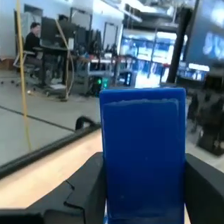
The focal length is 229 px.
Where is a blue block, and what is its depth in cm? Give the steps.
Location: (144, 158)
Endpoints: (103, 159), (184, 157)
Size in pixels = sqrt((184 - 103)**2 + (159 - 157)**2) = 81 px
Physical size ~ 3.3 cm
Distance = focal length * physical size / size in pixels = 229 * 3.3 / 81 = 9.3 cm
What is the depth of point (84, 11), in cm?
537.4
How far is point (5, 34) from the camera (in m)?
5.22
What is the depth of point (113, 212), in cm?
9.9
